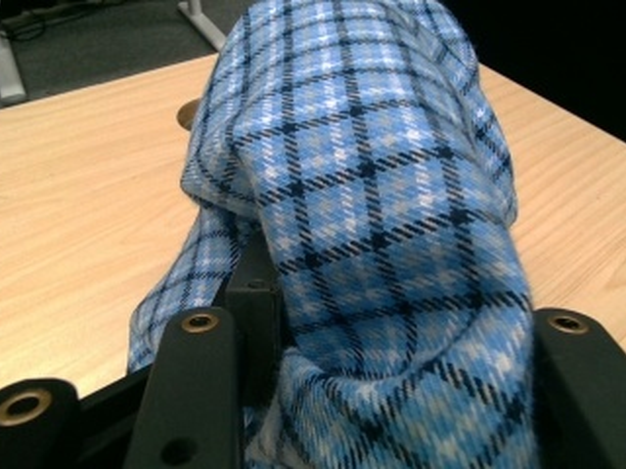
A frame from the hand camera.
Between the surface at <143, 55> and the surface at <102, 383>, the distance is 1.76 meters.
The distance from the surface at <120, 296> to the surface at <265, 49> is 0.17 meters.
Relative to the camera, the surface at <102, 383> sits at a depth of 0.18 meters.
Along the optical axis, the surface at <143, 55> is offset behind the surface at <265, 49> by 1.57 meters.
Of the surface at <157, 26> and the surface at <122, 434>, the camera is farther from the surface at <157, 26>.
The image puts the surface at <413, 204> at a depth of 0.07 meters.
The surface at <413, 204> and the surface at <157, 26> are 2.10 meters apart.
